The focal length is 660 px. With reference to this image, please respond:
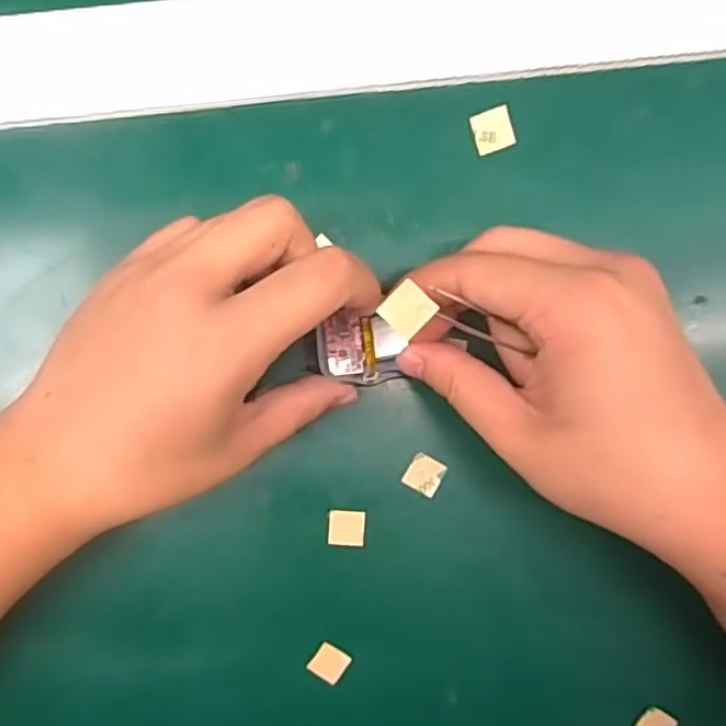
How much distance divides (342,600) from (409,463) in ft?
0.23

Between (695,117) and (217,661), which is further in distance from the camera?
(695,117)

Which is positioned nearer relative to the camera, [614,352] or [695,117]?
[614,352]

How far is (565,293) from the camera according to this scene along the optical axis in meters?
0.22

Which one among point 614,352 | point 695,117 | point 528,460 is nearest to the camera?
point 614,352

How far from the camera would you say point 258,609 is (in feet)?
0.93

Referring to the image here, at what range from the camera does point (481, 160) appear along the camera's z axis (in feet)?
0.98

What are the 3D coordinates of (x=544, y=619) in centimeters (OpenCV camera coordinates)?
(8.2, 11.9, 30.2)

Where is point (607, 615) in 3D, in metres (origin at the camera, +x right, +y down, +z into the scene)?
(0.109, 0.117, 0.304)

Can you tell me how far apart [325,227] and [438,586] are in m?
0.16

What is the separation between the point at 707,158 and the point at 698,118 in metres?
0.02

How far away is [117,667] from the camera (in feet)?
0.89

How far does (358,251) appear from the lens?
29.0 cm

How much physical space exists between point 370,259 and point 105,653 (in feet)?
0.68

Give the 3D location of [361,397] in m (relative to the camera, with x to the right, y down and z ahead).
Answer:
(-0.002, 0.017, 0.284)

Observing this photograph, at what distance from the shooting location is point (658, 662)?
30.4 centimetres

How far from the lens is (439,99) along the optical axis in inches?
11.53

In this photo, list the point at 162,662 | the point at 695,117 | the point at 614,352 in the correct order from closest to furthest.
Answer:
1. the point at 614,352
2. the point at 162,662
3. the point at 695,117

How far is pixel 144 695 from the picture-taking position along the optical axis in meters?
0.28

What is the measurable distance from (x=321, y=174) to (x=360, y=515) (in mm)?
144

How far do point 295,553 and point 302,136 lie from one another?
17.5 centimetres

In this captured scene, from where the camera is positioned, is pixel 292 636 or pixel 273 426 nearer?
pixel 273 426

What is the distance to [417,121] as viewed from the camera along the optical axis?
0.29m
